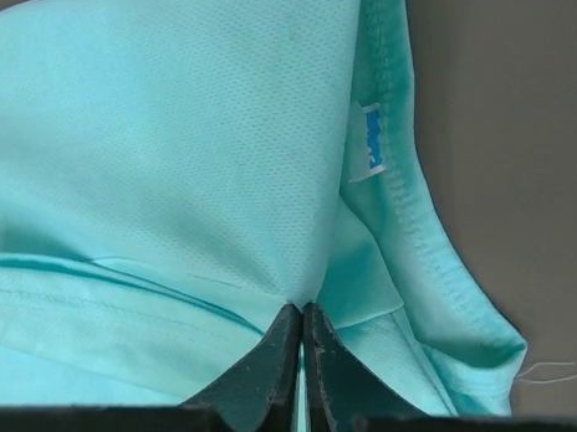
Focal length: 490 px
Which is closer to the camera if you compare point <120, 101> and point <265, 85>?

Point <265, 85>.

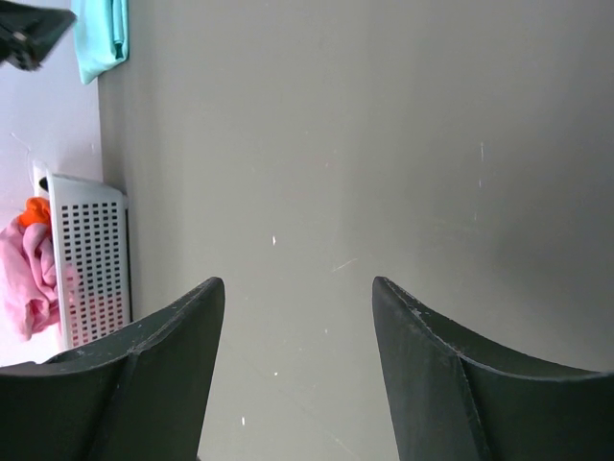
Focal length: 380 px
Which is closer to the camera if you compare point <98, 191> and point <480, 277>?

Point <480, 277>.

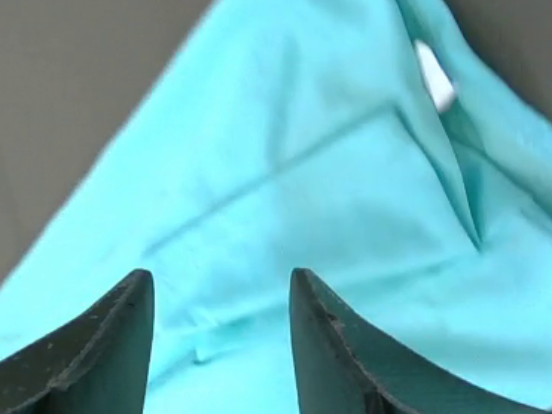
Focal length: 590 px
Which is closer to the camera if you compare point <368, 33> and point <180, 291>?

Point <368, 33>.

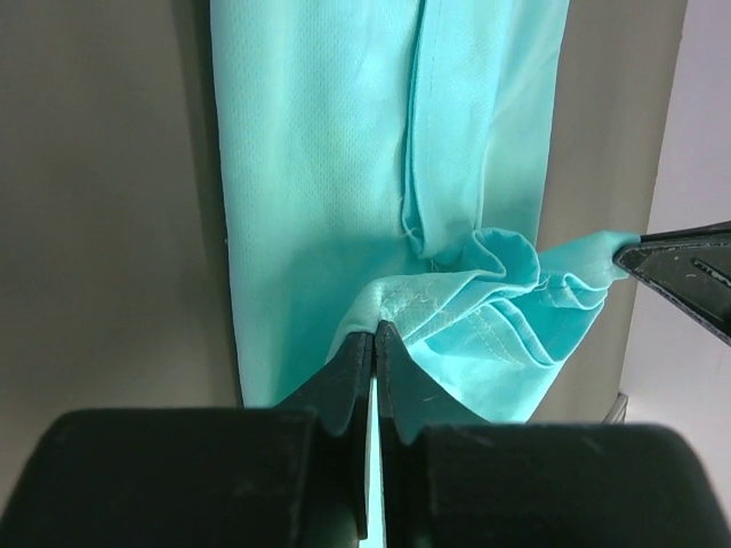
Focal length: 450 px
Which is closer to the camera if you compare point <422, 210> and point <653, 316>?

Point <422, 210>.

